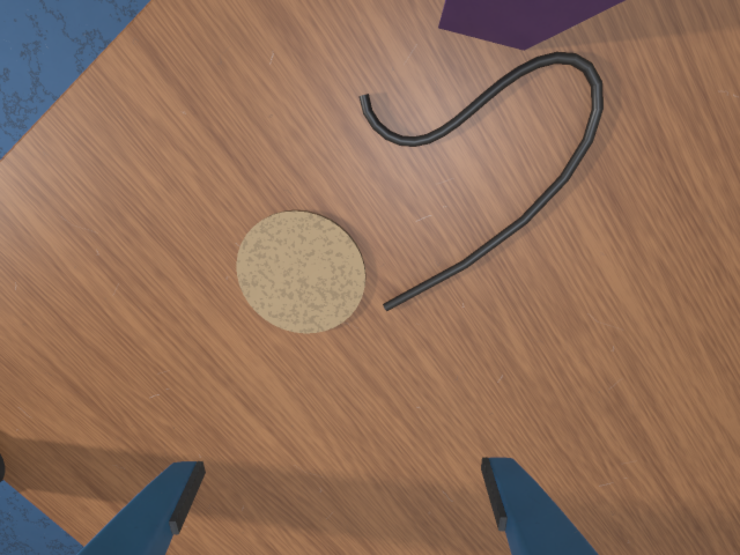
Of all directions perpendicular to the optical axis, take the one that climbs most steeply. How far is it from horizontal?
Approximately 22°
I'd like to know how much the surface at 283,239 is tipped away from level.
Approximately 0°
